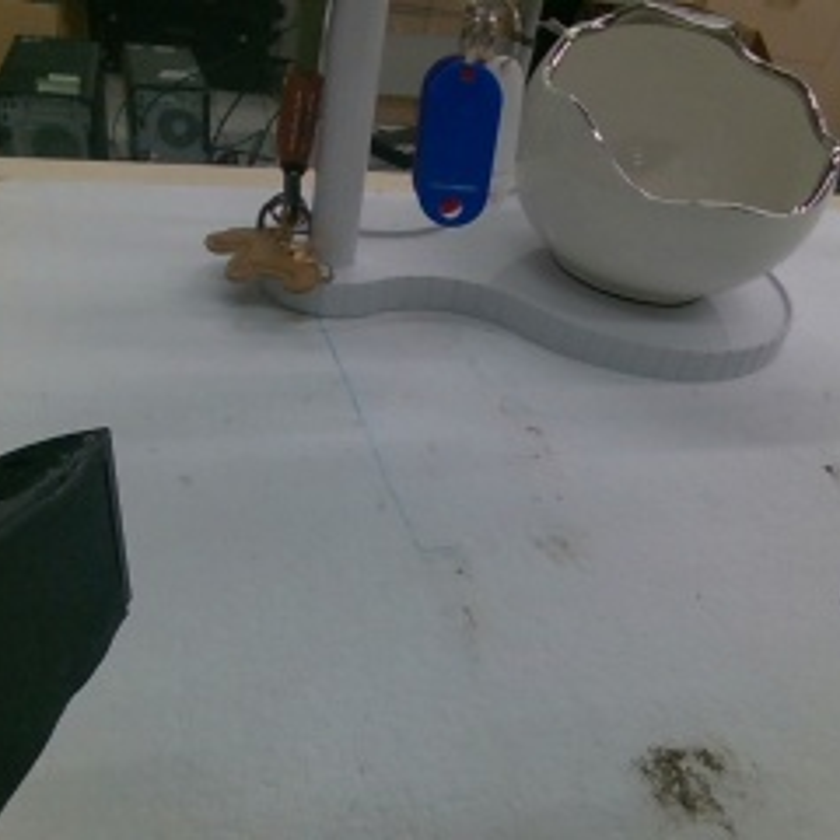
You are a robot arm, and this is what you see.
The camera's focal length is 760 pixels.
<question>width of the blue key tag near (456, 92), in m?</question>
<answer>around 0.027 m</answer>
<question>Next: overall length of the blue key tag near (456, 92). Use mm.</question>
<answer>around 56 mm</answer>
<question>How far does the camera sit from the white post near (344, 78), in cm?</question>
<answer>around 27.5 cm</answer>
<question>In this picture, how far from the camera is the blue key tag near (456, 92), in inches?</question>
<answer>around 10.0 in</answer>
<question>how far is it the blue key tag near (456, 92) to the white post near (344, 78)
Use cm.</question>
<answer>around 4.7 cm</answer>
